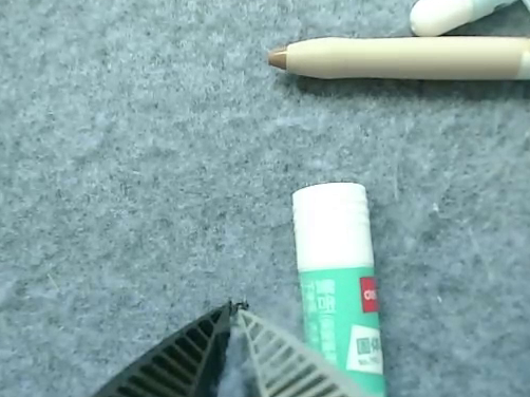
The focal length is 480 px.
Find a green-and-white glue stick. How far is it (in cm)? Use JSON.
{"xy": [338, 298], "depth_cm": 11.6}
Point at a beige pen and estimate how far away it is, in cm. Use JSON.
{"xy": [405, 56], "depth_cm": 13.0}
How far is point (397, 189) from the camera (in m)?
0.134
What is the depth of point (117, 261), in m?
0.146
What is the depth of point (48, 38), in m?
0.160
